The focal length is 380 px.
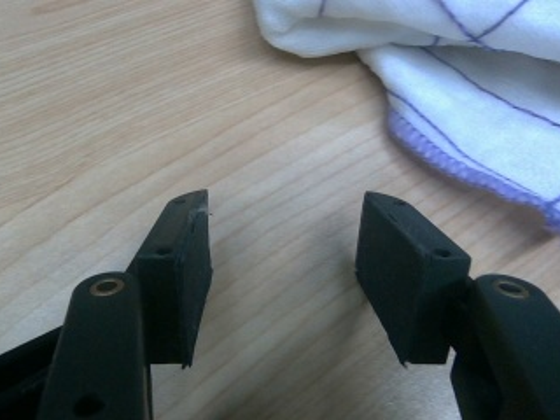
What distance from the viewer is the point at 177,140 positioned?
128 millimetres

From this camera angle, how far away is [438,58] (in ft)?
0.476

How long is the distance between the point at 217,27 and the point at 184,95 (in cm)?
4.0

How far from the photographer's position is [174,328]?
70 millimetres

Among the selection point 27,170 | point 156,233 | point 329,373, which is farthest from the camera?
point 27,170

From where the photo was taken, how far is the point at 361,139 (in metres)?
0.133

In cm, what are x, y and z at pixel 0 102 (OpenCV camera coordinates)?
(-10.3, -4.0, 13.2)

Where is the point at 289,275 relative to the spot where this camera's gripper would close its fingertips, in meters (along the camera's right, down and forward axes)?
(0.002, 0.011, -0.006)

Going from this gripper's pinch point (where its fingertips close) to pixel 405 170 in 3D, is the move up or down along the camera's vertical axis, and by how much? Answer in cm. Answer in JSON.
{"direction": "up", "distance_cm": 2.0}

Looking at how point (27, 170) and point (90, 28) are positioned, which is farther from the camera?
point (90, 28)

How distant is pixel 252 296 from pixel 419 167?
0.228 ft

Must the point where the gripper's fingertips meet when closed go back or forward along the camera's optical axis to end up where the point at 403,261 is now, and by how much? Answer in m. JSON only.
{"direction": "back", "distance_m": 0.038}

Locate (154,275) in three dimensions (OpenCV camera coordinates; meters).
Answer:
(-0.023, 0.012, 0.068)

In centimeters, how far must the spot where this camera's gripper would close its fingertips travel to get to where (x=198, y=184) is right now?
3.2

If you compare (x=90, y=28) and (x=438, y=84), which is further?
(x=90, y=28)

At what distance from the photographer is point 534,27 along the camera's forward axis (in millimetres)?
117

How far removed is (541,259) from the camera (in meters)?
0.115

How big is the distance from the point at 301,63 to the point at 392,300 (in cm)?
10.3

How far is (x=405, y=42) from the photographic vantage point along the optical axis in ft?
0.452

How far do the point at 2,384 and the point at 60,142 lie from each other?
0.298ft

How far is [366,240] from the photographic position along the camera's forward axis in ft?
0.299

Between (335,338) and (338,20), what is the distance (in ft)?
0.339

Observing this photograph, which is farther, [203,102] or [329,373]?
[203,102]

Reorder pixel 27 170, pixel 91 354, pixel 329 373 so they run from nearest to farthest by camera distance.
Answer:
pixel 91 354 → pixel 329 373 → pixel 27 170

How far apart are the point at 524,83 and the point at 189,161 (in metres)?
0.121

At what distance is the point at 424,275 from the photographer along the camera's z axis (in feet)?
0.231

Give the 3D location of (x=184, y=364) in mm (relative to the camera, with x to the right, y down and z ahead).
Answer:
(-19, 30, 73)
